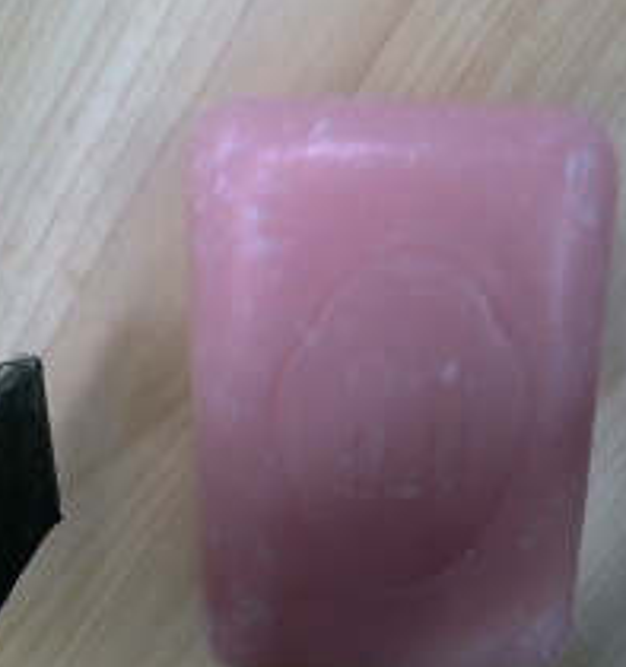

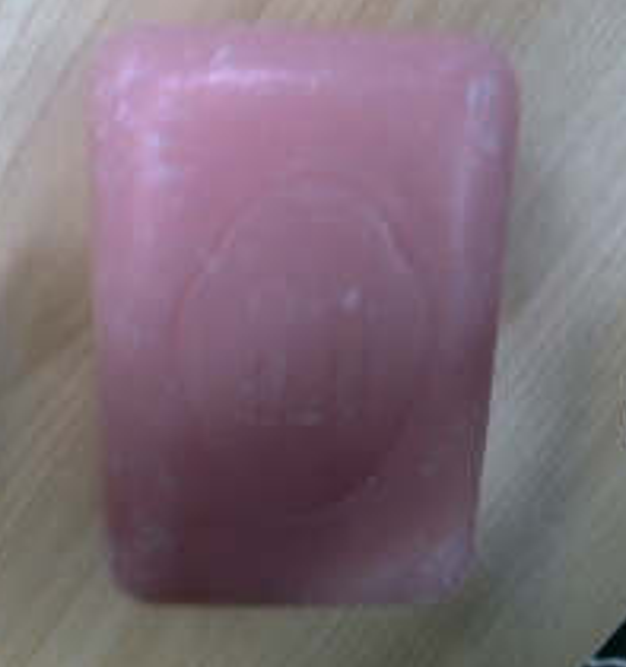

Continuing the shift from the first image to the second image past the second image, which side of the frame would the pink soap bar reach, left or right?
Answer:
left
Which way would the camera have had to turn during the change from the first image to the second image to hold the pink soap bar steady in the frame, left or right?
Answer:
left
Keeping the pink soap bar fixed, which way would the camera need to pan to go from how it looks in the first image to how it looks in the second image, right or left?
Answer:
right
